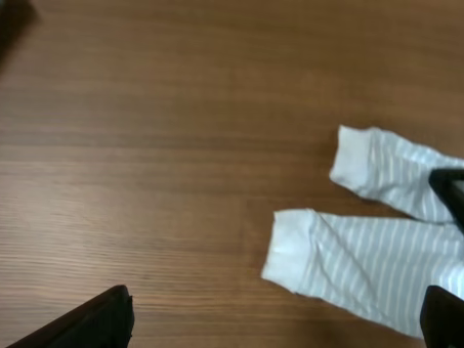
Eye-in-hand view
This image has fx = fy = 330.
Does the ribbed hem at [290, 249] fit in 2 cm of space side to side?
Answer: Nope
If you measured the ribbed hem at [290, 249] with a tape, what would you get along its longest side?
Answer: That's around 6.6 cm.
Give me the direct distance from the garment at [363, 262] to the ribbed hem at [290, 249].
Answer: Close to 7.2 cm.
